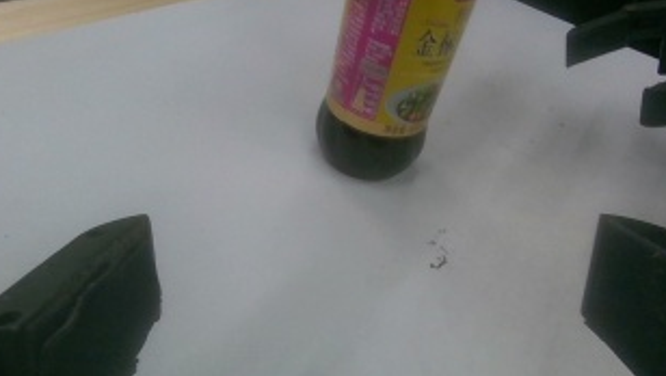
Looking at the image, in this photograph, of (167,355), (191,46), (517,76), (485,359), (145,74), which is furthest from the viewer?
(517,76)

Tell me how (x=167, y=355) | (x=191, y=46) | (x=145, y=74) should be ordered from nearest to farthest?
(x=167, y=355), (x=145, y=74), (x=191, y=46)

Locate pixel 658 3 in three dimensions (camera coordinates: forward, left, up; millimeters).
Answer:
(297, -202, 115)

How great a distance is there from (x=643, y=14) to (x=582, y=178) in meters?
0.107

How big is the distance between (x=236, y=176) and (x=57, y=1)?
0.279 metres

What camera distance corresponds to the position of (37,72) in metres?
0.295

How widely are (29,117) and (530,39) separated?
1.495 feet

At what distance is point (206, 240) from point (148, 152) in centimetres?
7.3

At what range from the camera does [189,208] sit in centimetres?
23.9

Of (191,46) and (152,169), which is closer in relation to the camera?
(152,169)

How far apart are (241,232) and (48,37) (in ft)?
0.710

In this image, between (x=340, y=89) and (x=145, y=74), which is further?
(x=145, y=74)

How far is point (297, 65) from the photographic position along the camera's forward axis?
36.3cm

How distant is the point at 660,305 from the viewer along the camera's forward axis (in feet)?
0.246

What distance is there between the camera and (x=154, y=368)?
17.7 centimetres

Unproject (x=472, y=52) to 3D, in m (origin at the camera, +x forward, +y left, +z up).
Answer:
(0.442, -0.129, 0.125)

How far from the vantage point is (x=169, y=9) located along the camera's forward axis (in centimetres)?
38.7

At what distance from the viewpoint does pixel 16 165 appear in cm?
23.7

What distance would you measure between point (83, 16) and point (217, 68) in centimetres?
15.2

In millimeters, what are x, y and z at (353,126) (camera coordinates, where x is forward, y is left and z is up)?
(252, -11, 33)

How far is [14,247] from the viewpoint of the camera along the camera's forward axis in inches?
8.00

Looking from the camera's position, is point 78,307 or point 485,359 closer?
point 78,307

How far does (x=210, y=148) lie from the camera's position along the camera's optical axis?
10.85 inches
